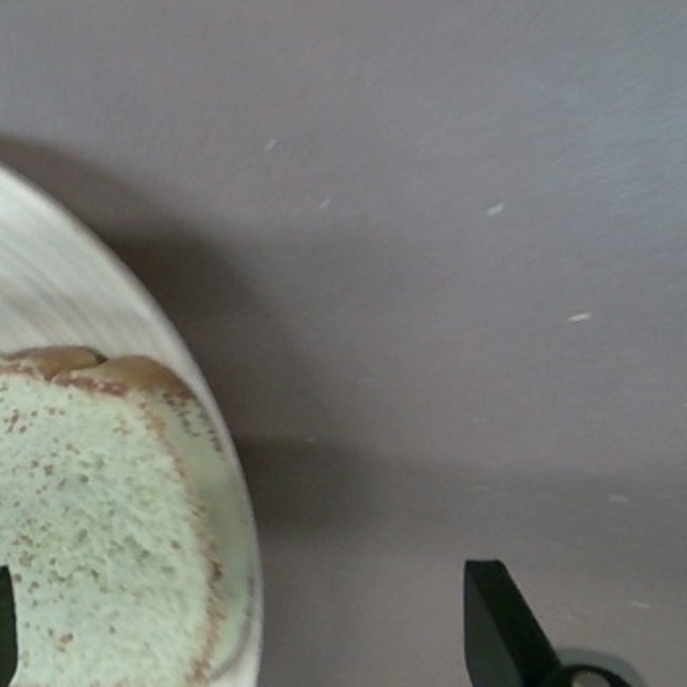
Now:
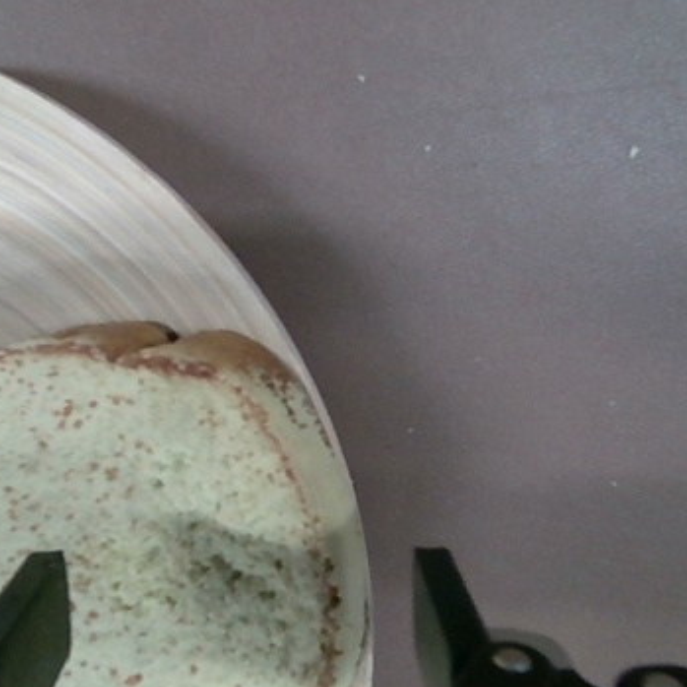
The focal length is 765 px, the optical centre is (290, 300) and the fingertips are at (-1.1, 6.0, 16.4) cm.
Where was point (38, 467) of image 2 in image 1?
out of view
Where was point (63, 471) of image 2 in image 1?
[12, 467]
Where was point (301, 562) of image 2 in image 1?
[192, 544]
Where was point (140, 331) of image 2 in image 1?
[74, 355]
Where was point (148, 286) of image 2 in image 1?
[82, 317]
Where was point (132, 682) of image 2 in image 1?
[65, 640]
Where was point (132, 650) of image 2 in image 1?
[65, 614]
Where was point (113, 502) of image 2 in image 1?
[49, 493]
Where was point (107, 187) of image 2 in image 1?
[49, 239]
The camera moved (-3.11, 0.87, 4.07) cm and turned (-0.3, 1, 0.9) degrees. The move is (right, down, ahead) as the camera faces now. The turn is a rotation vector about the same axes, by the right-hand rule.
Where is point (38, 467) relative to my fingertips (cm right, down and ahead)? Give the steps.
Match in image 1: out of view, so can't triangulate
Estimated depth ~ 18.2 cm
Right of the camera = (x - centre x) * depth / focal length = (38 - 290) * 18.2 / 765 = -6.0 cm
Down from the camera = (y - centre y) * depth / focal length = (467 - 300) * 18.2 / 765 = 4.0 cm
Offset = (right, down, depth) - fingertips = (-6.0, 4.0, 18.2) - (-1.1, 6.0, 16.4) = (-4.9, -2.0, 1.8) cm
If I closed now, would that point be between the fingertips? no
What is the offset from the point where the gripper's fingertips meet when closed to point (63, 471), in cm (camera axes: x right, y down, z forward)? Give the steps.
Match in image 1: (12, 467)
Lens distortion: small
Without the rotation = (12, 467) rotated by (0.3, -1, -0.9) degrees = (0, 468)
Parallax in x = 0 - 63 = -63 px
Pixels from centre = 0 - 290 = -290 px
Depth = (focal length * move right - pixels from centre * move ahead) / parallax = (765 * (-3.11) - (-290) * 4.07) / (-63) = (-2379.15 - (-1180.3)) / (-63) = -1198.85 / (-63) = 19.0 cm
Right of the camera = (x - centre x) * depth / focal length = (63 - 290) * 19.0 / 765 = -5.6 cm
Down from the camera = (y - centre y) * depth / focal length = (471 - 300) * 19.0 / 765 = 4.2 cm
Offset = (right, down, depth) - fingertips = (-5.6, 4.2, 19.0) - (-1.1, 6.0, 16.4) = (-4.5, -1.8, 2.6) cm
If I closed now, would that point be between the fingertips? no
